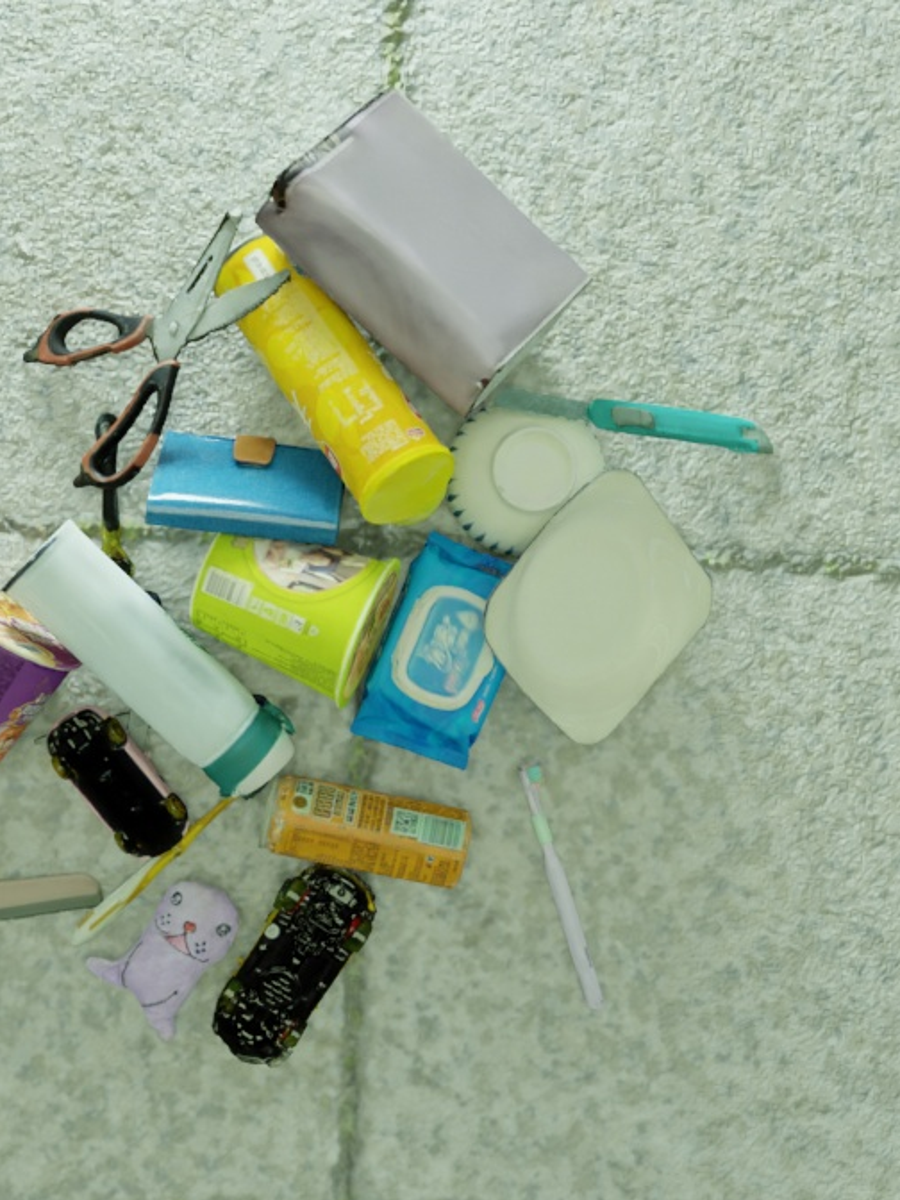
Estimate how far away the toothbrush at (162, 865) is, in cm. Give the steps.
Edges: (74, 936), (236, 799)
Real span parallel to the image plane ≈ 15.3 cm
Span in the image = √((236 - 74)² + (936 - 799)²) = 212 px
Focal length ≈ 1640 px
Depth = focal length · real span / span in the image = 1640 · 15.3 / 212 = 118.4 cm
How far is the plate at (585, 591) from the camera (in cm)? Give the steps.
Edges: (518, 686), (676, 528)
Real span parallel to the image plane ≈ 15.8 cm
Span in the image = √((676 - 518)² + (686 - 528)²) = 223 px
Depth = focal length · real span / span in the image = 1640 · 15.8 / 223 = 116.2 cm
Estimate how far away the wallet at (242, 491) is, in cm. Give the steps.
Edges: (151, 476), (343, 497)
Real span parallel to the image plane ≈ 13.4 cm
Span in the image = √((343 - 151)² + (497 - 476)²) = 193 px
Depth = focal length · real span / span in the image = 1640 · 13.4 / 193 = 113.9 cm
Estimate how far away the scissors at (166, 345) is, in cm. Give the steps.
Edges: (279, 269), (112, 488)
Real span parallel to the image plane ≈ 19.0 cm
Span in the image = √((279 - 112)² + (488 - 269)²) = 275 px
Depth = focal length · real span / span in the image = 1640 · 19.0 / 275 = 113.3 cm
